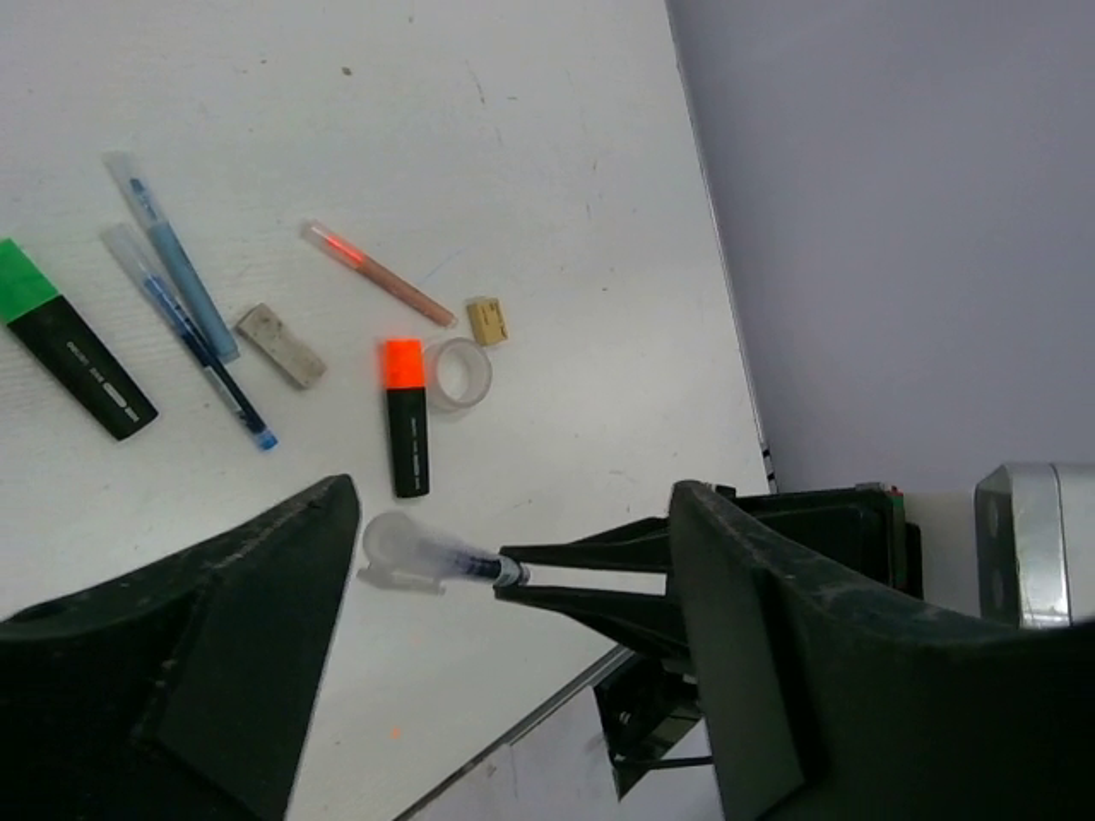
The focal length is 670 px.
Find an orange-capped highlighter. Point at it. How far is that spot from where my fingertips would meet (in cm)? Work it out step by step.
Where the fingertips would meet: pixel (510, 492), depth ≈ 14.9 cm
Orange-capped highlighter: pixel (404, 366), depth ≈ 44.2 cm
Forward = object depth - fingertip depth = 44.2 - 14.9 = 29.3 cm
Right of the fingertips ≈ -8.0 cm
Down from the fingertips ≈ -5.0 cm
Straight-line distance = √(forward² + right² + down²) = √(29.3² + (-8.0)² + (-5.0)²) = 30.8 cm
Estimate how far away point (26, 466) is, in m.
0.322
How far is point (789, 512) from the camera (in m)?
0.212
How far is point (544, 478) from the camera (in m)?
0.539
